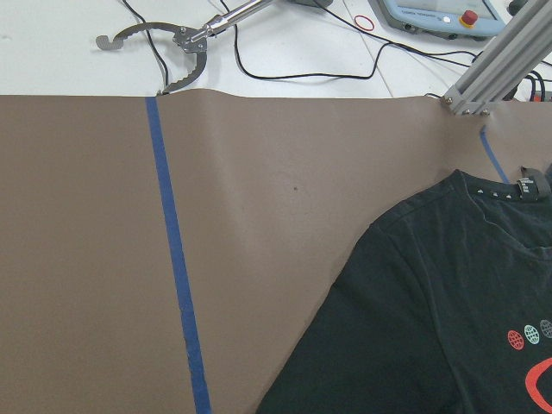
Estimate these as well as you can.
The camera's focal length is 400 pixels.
With the spot at (47, 337) set to zero depth, the spot at (151, 48) sits at 11.7 inches.
Of the spot at (550, 47) and the spot at (10, 289), the one farther from the camera is the spot at (550, 47).
The spot at (450, 346) has a depth from the camera of 13.4 inches.
Weighing the spot at (249, 220) against the spot at (131, 90) for camera distance, the nearer is the spot at (249, 220).
distance from the spot at (450, 346) to the spot at (10, 289) is roughly 13.4 inches
In the real scene, the spot at (151, 48) and the spot at (550, 47) are separated by 19.5 inches, point to point.
The straight-line distance between the spot at (131, 90) and the spot at (249, 220) is 11.1 inches.
